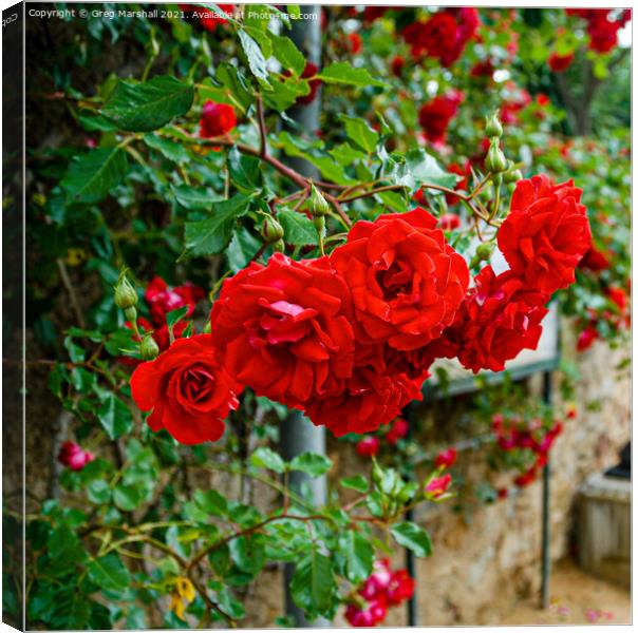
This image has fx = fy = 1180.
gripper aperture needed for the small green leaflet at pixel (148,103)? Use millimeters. 32 millimeters
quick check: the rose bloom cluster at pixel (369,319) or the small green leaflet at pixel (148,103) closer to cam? The rose bloom cluster
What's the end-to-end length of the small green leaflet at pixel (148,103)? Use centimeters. 6.3 centimeters
